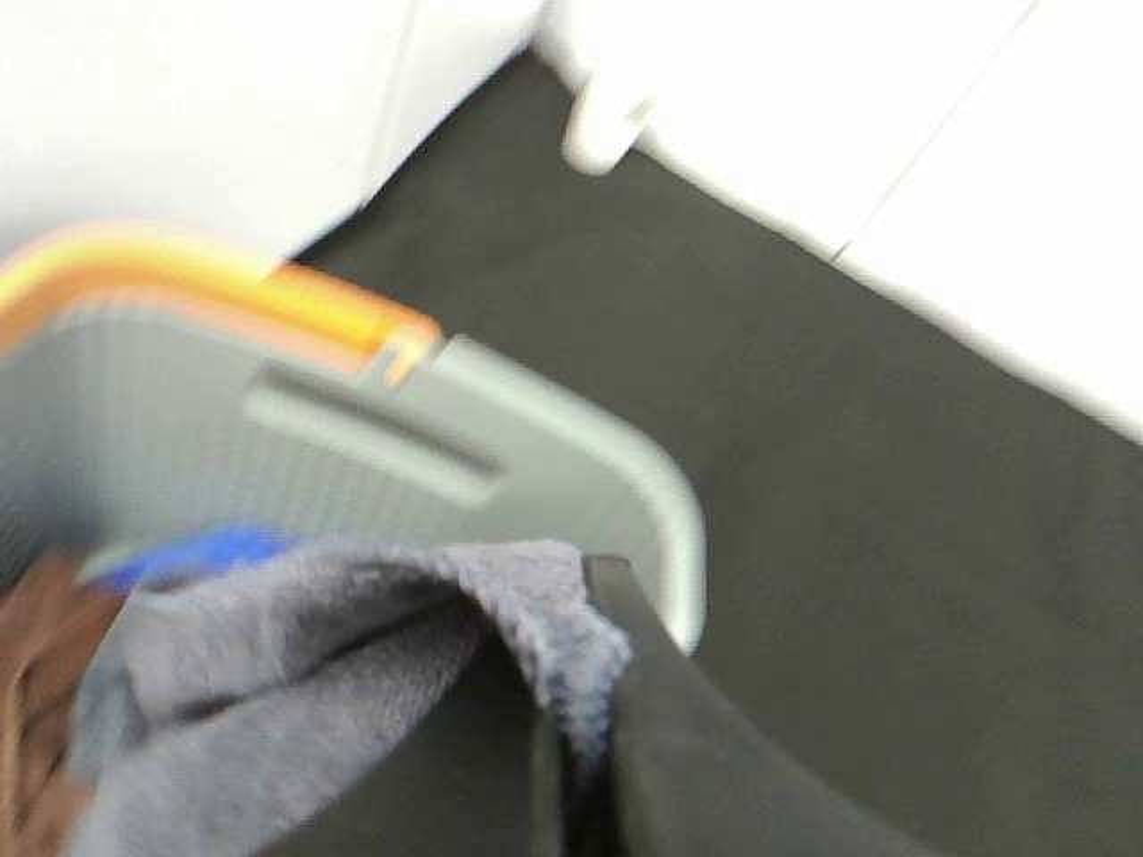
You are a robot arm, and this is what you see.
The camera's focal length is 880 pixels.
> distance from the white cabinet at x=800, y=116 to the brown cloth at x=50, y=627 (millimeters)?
approx. 787 mm
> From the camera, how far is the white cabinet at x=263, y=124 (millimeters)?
approx. 461 mm
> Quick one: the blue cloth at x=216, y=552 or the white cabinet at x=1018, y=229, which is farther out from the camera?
the white cabinet
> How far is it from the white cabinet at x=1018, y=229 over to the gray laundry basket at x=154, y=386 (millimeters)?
approx. 813 mm
